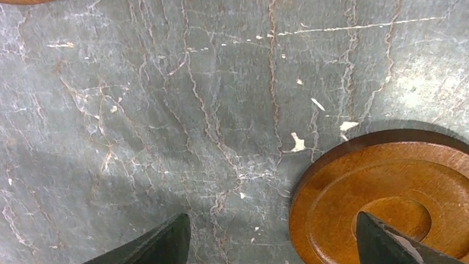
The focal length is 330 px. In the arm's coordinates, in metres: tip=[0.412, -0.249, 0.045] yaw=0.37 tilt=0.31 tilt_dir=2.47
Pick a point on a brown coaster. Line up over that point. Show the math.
Brown coaster: at (410, 176)
Where the gripper would land: (280, 178)
Gap right in the image ≈ 0.063 m
Gap up in the image ≈ 0.011 m
Image right, in the arm's axes = (cos(yaw), sin(yaw)) = (cos(0.37), sin(0.37)) = (0.932, 0.362)
Image up, in the arm's axes = (-sin(yaw), cos(yaw)) = (-0.362, 0.932)
Move = gap right × image right + gap up × image up = 0.063 × (0.932, 0.362) + 0.011 × (-0.362, 0.932) = (0.055, 0.033) m
New position = tip + move = (0.412, -0.249) + (0.055, 0.033) = (0.467, -0.216) m
Length of the move = √(0.055² + 0.033²) = 0.064 m
Lined up to begin with (within 0.02 m)? 0.064 ≥ 0.02, so no
